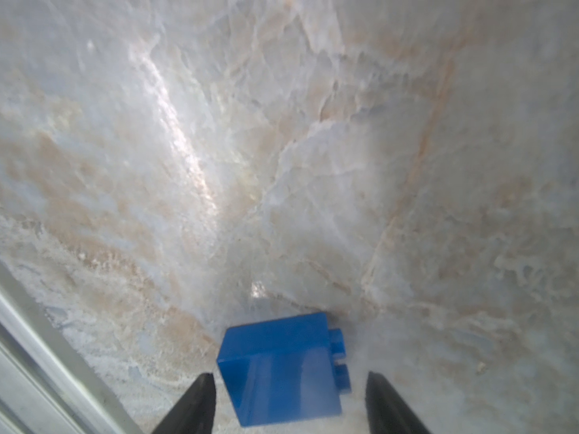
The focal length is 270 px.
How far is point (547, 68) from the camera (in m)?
0.07
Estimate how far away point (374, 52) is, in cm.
6.9
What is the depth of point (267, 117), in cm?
7.5
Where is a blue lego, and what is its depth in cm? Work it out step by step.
Position in the image: (285, 377)
Opposite edges: (223, 379), (335, 362)
Span in pixels = sqrt((335 - 223)**2 + (379 - 362)**2) = 113 px
Real span ~ 3.9 cm
Depth = focal length * real span / span in pixels = 270 * 3.9 / 113 = 9.3 cm
